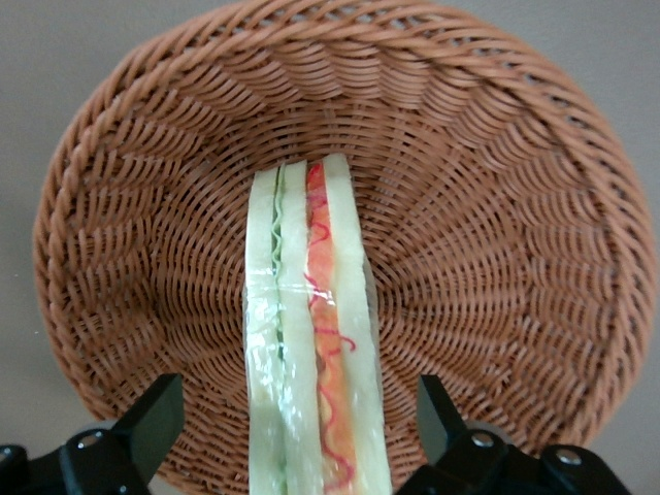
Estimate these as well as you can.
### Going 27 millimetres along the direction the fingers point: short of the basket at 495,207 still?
yes

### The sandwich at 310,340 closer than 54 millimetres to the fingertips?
yes

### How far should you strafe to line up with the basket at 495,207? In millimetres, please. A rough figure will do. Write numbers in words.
right: ninety-seven millimetres

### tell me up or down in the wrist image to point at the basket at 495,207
up

